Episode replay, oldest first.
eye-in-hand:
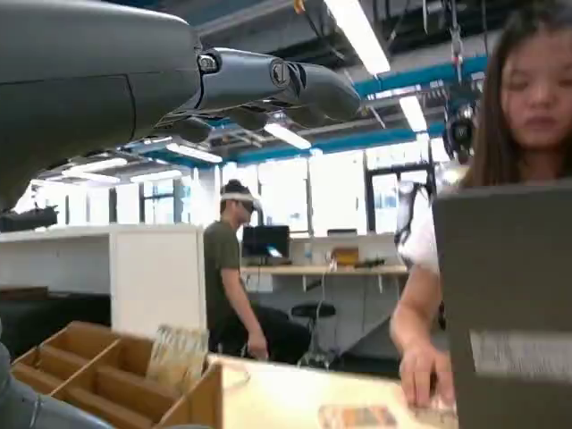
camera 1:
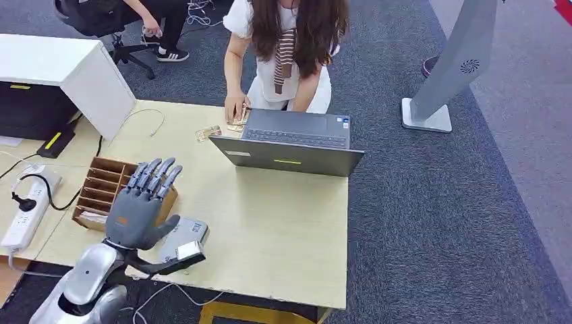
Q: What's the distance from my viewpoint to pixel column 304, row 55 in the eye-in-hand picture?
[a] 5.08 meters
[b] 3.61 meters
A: b
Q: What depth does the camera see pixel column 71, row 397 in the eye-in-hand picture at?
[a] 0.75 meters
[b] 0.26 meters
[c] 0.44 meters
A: b
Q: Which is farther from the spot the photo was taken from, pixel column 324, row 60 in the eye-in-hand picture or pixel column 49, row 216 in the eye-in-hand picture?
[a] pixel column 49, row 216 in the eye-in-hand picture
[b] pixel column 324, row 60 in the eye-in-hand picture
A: b
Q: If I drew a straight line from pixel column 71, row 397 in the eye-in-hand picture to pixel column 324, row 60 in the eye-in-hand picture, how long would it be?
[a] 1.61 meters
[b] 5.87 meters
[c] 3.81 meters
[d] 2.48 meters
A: c
